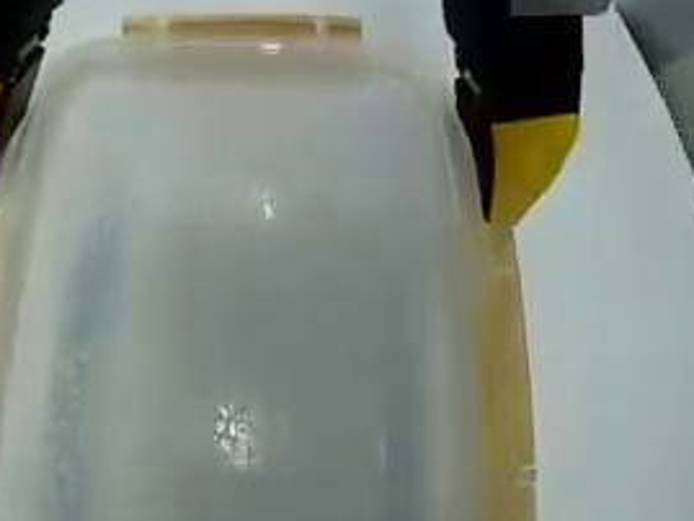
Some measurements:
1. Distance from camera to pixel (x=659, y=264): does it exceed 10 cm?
yes
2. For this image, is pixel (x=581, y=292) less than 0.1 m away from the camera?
no
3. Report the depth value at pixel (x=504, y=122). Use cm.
11.1 cm
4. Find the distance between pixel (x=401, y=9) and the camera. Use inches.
9.5 in
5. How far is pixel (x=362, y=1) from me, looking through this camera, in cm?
24.0 cm
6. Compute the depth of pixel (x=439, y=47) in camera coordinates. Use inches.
9.2 in
